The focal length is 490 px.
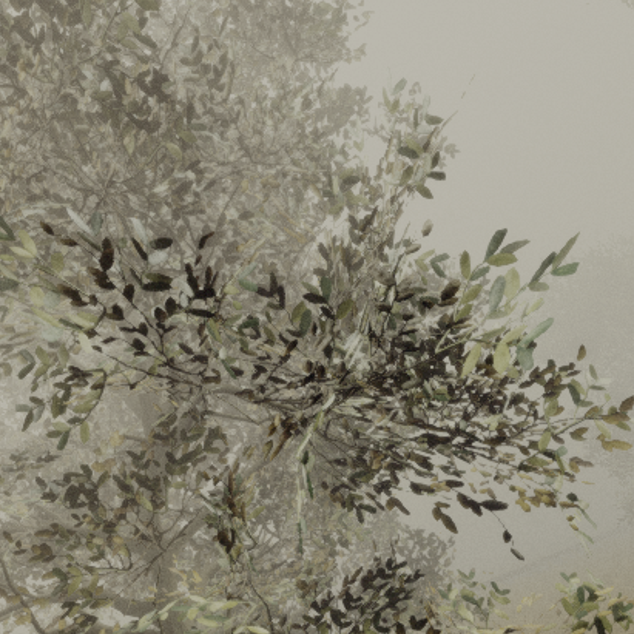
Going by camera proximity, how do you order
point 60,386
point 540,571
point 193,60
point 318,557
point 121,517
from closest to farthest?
1. point 60,386
2. point 121,517
3. point 193,60
4. point 318,557
5. point 540,571

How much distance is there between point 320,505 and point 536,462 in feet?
19.3

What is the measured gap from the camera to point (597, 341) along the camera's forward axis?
3068 cm

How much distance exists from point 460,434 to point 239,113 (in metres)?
3.84

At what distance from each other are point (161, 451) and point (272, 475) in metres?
2.15

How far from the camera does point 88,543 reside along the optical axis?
433cm

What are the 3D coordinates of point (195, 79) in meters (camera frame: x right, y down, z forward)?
(-1.21, -2.26, 4.97)

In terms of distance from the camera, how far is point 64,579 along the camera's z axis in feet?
13.3

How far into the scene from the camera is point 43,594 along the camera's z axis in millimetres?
6619

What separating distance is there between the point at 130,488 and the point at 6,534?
1.20m

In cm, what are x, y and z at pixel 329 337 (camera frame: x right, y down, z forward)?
(5, 11, 250)

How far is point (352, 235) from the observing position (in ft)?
16.7

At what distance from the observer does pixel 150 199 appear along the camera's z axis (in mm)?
4704

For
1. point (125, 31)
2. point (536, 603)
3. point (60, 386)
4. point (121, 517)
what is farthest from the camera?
point (536, 603)

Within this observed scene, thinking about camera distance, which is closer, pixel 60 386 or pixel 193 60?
pixel 60 386

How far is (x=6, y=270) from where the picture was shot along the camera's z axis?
2.18 metres

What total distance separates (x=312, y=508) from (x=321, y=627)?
4.04m

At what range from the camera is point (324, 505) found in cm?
840

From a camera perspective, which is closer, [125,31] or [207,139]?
[125,31]

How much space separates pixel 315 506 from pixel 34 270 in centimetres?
625

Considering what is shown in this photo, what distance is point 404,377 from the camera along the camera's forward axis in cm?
333

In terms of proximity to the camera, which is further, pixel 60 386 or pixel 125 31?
pixel 125 31
